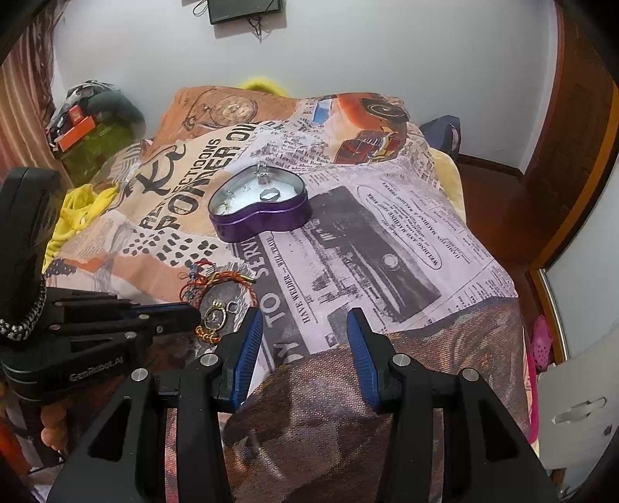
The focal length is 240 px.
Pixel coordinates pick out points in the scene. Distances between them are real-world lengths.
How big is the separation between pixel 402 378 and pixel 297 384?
0.081 m

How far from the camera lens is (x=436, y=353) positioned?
13.3 centimetres

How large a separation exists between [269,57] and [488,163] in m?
1.710

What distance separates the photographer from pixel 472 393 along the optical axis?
5.2 cm

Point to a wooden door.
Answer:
(572, 136)

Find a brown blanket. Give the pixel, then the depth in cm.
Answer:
(329, 406), 11.8 cm

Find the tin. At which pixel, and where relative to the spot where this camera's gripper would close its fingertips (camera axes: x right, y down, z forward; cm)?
(263, 224), offset (-3.8, -6.6, 10.1)

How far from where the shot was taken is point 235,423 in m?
0.113

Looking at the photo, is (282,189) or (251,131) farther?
(251,131)

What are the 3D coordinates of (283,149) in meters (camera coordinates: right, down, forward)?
(-0.027, -0.162, 0.340)

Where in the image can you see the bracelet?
[228,277]

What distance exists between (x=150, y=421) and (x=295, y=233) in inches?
7.76

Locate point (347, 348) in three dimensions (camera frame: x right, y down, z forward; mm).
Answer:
(29, 59, 143)

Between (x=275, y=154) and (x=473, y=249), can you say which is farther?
(x=275, y=154)

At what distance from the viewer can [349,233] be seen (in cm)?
21.6

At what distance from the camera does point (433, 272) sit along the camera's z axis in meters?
0.178

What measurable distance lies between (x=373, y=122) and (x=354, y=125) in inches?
2.16

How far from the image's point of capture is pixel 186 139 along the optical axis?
48.9cm

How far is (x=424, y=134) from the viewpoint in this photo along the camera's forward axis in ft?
3.631

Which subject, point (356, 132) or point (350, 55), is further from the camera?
point (350, 55)

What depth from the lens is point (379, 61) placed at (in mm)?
951
